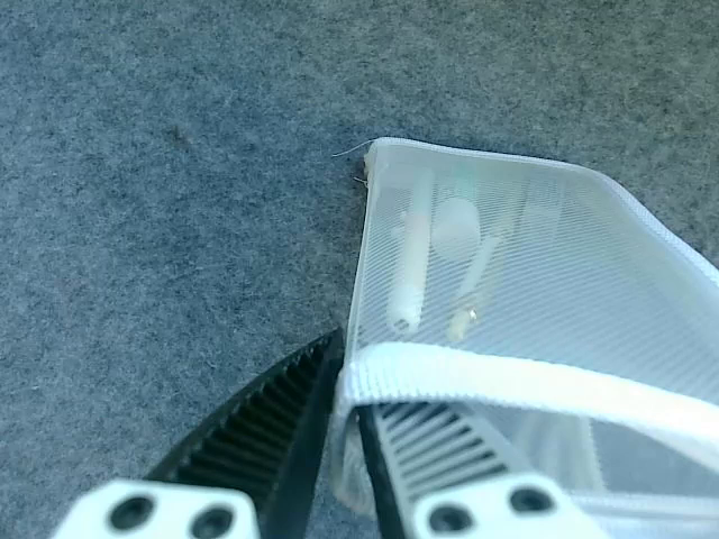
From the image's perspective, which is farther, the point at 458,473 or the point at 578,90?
the point at 578,90

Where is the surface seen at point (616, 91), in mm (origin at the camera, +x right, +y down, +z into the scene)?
(154, -104, 299)

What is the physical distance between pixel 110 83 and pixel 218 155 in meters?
0.078

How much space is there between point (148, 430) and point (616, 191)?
0.273 metres

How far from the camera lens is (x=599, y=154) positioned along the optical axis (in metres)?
0.289

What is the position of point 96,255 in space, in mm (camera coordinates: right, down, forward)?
(-138, -7, 272)

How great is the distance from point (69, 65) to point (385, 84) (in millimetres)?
186

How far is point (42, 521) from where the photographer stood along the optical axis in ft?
0.797

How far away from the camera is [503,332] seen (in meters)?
0.233

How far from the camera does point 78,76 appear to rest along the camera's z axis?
0.296 m

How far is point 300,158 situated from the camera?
28.8 centimetres

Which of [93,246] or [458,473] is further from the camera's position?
[93,246]

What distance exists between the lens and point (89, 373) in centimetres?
25.8

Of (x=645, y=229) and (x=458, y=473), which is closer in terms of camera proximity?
(x=458, y=473)

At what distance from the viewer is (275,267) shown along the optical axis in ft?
0.893

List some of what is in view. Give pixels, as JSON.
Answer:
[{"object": "mesh pouch", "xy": [539, 282]}]

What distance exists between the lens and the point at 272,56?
30.3 centimetres

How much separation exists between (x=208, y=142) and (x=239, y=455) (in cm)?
23.5
